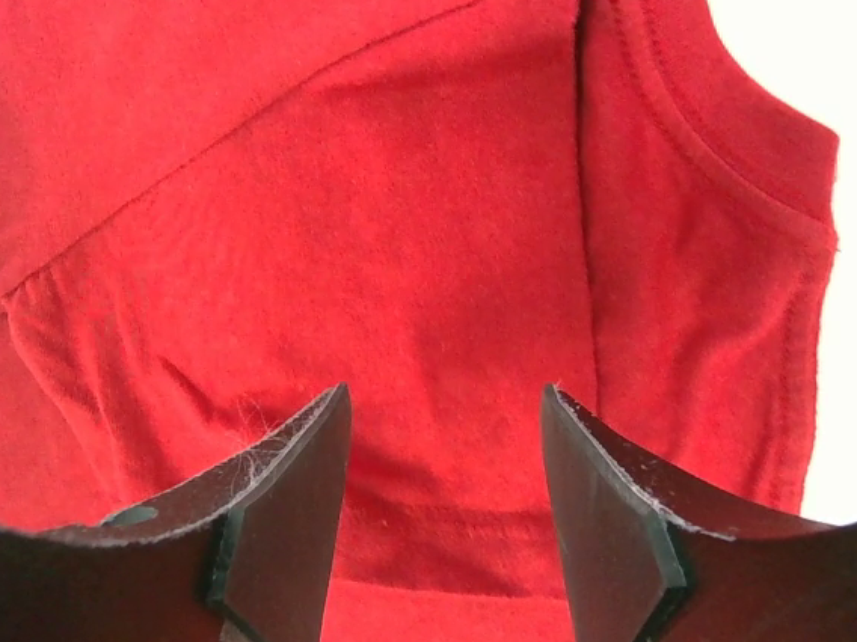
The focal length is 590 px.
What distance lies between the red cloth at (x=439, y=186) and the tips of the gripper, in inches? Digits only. 2.5
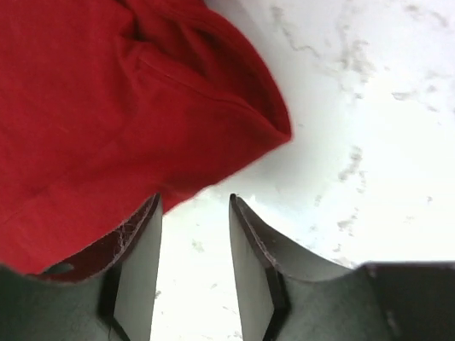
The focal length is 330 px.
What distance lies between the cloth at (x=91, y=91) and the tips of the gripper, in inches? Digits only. 3.2
